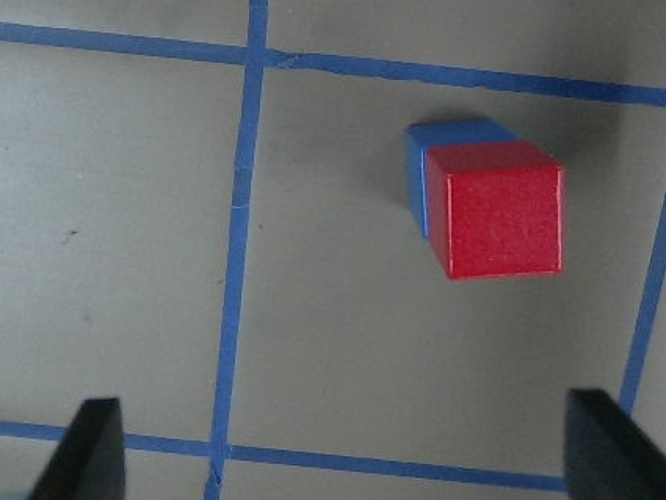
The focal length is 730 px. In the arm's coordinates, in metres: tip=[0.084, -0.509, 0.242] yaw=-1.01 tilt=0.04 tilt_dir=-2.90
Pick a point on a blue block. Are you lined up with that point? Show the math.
Blue block: pixel (458, 132)
Spot straight below the gripper: (313, 185)
Gap right in the image ≈ 0.074 m
Gap up in the image ≈ 0.031 m
Image right, in the arm's axes = (cos(yaw), sin(yaw)) = (cos(-1.01), sin(-1.01)) = (0.532, -0.847)
Image up, in the arm's axes = (-sin(yaw), cos(yaw)) = (0.847, 0.532)
Move = gap right × image right + gap up × image up = 0.074 × (0.532, -0.847) + 0.031 × (0.847, 0.532) = (0.066, -0.046) m
New position = tip + move = (0.084, -0.509) + (0.066, -0.046) = (0.150, -0.555) m
Length of the move = √(0.066² + (-0.046)²) = 0.080 m
Lined up (within 0.02 m)? 0.080 ≥ 0.02, so no
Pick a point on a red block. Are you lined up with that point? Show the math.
Red block: pixel (495, 193)
Spot straight below the gripper: (313, 185)
Gap right in the image ≈ 0.074 m
Gap up in the image ≈ 0.015 m
Image right, in the arm's axes = (cos(yaw), sin(yaw)) = (cos(-1.01), sin(-1.01)) = (0.532, -0.847)
Image up, in the arm's axes = (-sin(yaw), cos(yaw)) = (0.847, 0.532)
Move = gap right × image right + gap up × image up = 0.074 × (0.532, -0.847) + 0.015 × (0.847, 0.532) = (0.052, -0.055) m
New position = tip + move = (0.084, -0.509) + (0.052, -0.055) = (0.136, -0.564) m
Length of the move = √(0.052² + (-0.055)²) = 0.076 m
Lined up (within 0.02 m)? 0.076 ≥ 0.02, so no
